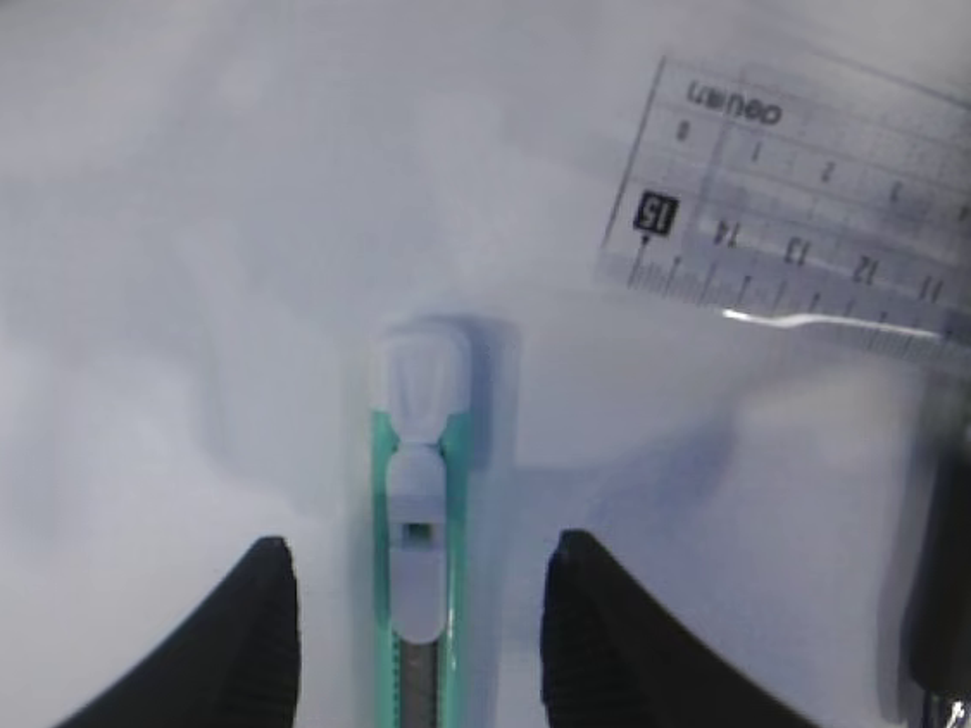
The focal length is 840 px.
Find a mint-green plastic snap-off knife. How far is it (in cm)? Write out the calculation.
Pixel: (421, 389)
Endpoints: (375, 575), (464, 575)
Size in pixels = 464 - 375 = 89 px
Actual size ≈ 1.5 cm
Depth = focal length * actual size / size in pixels = 840 * 1.5 / 89 = 14.2 cm
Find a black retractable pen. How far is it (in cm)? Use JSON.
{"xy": [942, 625], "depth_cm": 13.3}
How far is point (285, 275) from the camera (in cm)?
13.5
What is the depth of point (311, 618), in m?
0.150
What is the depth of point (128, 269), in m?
0.136
